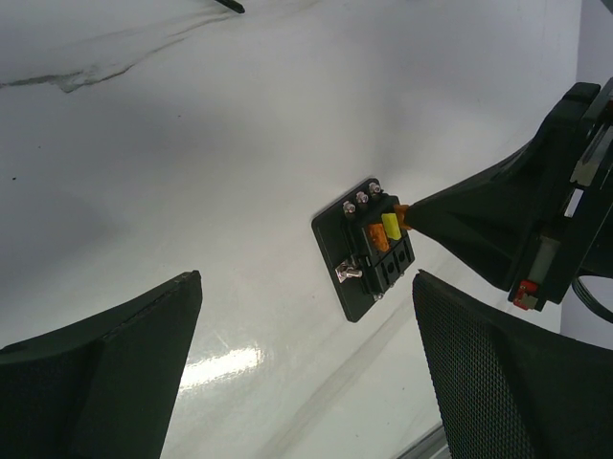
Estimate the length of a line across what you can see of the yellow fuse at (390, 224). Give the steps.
Real size ≈ 1.9 cm
Edge pixels: (388, 213), (394, 239)
Size in the image = √((394 - 388)² + (239 - 213)²) = 27 px
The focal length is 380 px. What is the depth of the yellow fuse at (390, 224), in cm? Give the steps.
Depth = focal length × real size / size in the image = 380 × 1.9 / 27 = 26.7 cm
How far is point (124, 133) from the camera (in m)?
0.168
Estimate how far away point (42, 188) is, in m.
0.149
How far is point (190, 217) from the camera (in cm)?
19.1
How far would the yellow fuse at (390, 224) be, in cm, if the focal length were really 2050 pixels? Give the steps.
Depth = focal length × real size / size in the image = 2050 × 1.9 / 27 = 144.3 cm
